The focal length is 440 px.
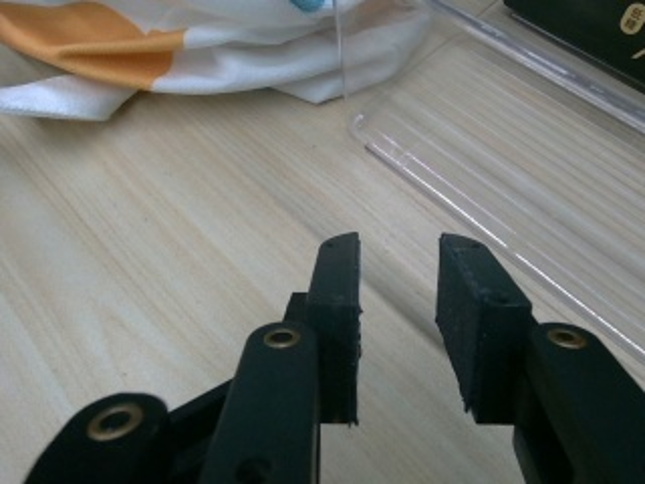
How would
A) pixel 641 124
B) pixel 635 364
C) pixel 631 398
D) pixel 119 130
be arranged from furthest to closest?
pixel 119 130 → pixel 641 124 → pixel 635 364 → pixel 631 398

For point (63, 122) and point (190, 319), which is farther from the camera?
point (63, 122)

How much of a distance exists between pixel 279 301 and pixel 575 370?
10.5cm

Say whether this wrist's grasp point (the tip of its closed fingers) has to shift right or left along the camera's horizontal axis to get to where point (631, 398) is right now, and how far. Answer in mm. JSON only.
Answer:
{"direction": "right", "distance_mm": 22}

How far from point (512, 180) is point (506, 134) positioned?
2.2cm

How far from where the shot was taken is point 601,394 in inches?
2.17

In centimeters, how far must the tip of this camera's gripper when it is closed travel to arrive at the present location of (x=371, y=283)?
4.0

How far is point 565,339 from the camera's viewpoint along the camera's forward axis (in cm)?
6.8

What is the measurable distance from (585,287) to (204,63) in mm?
162

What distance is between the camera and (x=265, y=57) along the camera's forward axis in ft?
0.566

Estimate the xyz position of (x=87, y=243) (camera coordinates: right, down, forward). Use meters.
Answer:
(-0.088, 0.000, 0.172)

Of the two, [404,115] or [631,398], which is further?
[404,115]

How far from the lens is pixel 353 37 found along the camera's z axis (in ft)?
0.537

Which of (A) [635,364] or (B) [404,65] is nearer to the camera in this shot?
(A) [635,364]

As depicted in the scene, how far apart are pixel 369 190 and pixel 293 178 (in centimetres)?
3.1

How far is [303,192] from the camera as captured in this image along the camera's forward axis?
0.170 meters

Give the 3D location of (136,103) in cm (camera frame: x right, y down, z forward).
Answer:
(-8.2, -6.1, 20.1)

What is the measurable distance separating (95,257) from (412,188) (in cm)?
12.0

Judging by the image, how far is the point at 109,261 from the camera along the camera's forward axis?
0.168m

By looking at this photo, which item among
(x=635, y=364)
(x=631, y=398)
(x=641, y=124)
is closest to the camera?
(x=631, y=398)

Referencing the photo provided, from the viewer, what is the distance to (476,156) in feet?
0.549

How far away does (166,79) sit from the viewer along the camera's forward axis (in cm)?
17.5

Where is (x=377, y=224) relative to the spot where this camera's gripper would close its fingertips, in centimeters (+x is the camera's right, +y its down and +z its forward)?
(0.1, -1.3, 4.9)

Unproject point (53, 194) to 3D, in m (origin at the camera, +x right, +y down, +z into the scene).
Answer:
(-0.107, -0.019, 0.184)

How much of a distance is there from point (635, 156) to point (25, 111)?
0.233 m

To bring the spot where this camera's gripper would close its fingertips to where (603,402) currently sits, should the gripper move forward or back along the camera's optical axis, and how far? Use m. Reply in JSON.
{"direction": "back", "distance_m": 0.057}

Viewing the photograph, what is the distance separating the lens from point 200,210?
0.566ft
